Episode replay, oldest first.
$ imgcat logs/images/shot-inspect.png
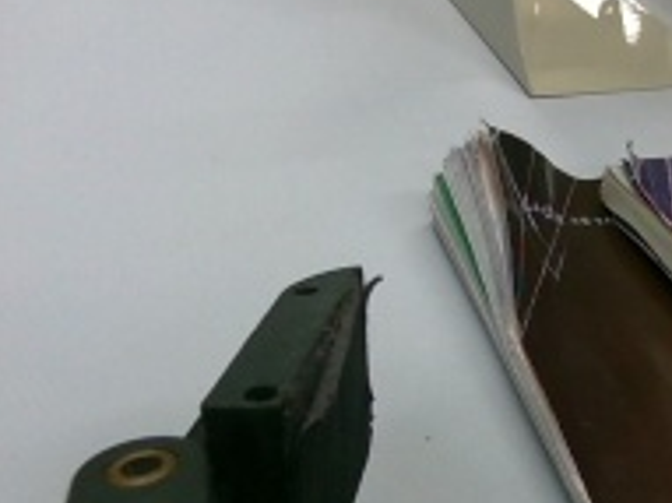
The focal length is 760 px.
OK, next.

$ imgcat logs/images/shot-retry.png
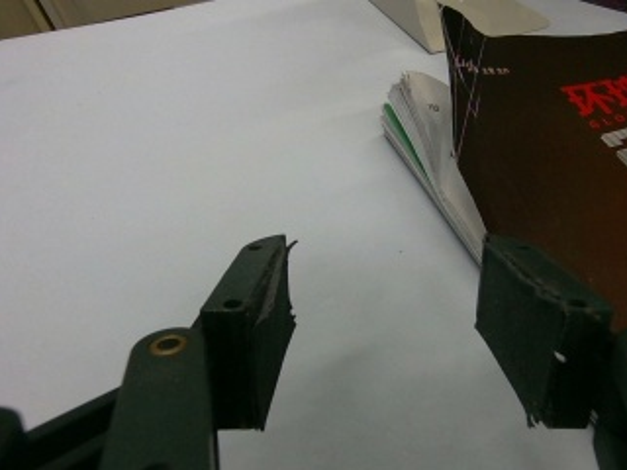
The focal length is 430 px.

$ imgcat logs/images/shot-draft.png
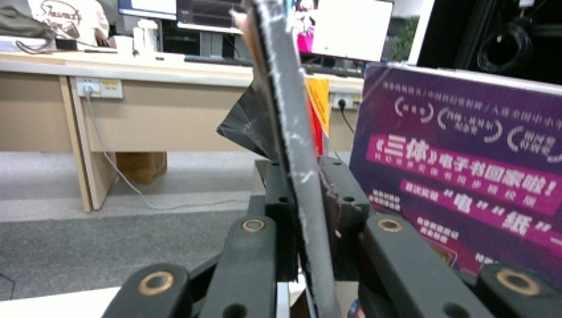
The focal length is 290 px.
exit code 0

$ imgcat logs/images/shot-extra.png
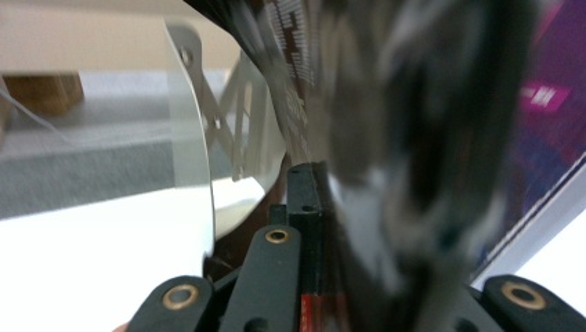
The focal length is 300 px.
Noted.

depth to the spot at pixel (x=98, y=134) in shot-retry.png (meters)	0.226
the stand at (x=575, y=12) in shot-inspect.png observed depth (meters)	0.319
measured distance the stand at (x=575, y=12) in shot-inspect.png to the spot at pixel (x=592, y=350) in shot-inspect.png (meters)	0.212
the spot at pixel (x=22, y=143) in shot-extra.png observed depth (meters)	1.265
